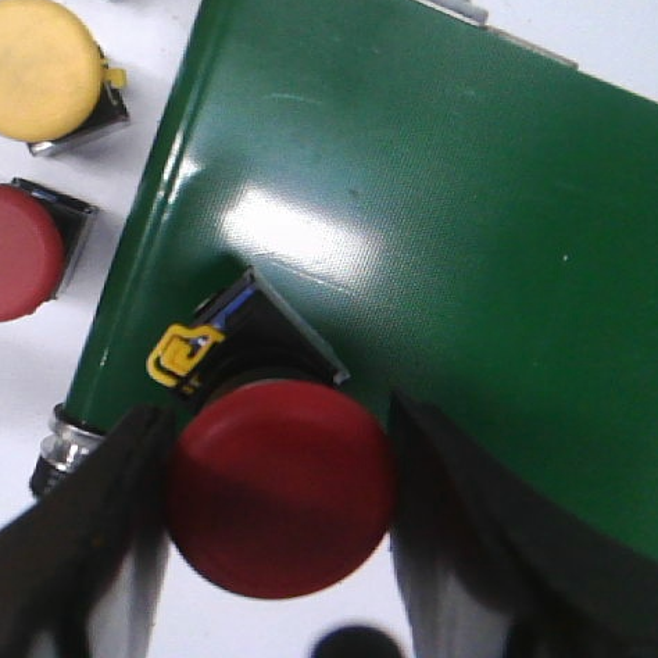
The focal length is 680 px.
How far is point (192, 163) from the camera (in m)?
0.195
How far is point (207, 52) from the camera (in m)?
0.192
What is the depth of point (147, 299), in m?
0.199
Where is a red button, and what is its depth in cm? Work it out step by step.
Pixel: (282, 487)
Edge pixels: (168, 489), (394, 489)
Size in pixels = 394 - 168 = 226 px
Physical size: about 3.8 cm
Depth = focal length * physical size / size in pixels = 680 * 3.8 / 226 = 11.4 cm
